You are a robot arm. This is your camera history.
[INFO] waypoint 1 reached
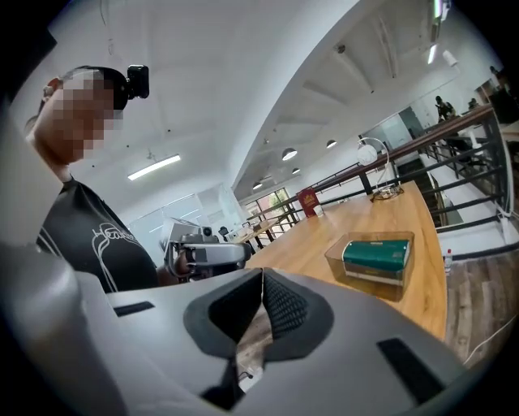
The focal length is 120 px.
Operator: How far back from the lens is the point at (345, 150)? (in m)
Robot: 5.18 m
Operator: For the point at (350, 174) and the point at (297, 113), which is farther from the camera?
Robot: the point at (297, 113)
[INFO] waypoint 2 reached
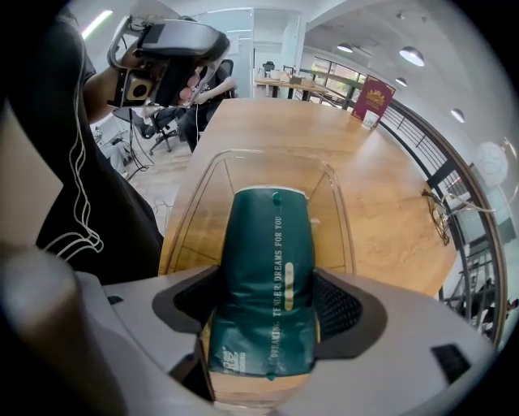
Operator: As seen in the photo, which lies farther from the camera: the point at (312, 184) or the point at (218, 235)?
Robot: the point at (312, 184)
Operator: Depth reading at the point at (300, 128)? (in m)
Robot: 0.38 m
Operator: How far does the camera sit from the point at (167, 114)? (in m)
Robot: 1.06 m
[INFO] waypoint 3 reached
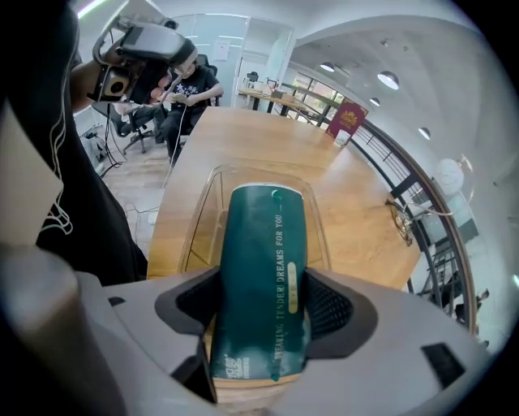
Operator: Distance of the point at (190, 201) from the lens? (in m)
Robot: 0.23 m
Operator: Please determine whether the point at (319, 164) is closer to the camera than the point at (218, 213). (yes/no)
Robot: no
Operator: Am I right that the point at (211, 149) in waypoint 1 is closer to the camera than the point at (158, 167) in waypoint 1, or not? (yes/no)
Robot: no
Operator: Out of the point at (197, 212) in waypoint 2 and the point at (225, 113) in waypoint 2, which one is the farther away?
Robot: the point at (225, 113) in waypoint 2
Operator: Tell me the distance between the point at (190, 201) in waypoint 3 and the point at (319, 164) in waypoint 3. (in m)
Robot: 0.45 m
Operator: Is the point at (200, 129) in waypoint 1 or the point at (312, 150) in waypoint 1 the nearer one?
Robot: the point at (200, 129) in waypoint 1
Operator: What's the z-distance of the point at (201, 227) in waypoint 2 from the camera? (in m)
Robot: 0.20 m
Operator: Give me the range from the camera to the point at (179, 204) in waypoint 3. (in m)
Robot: 0.22 m
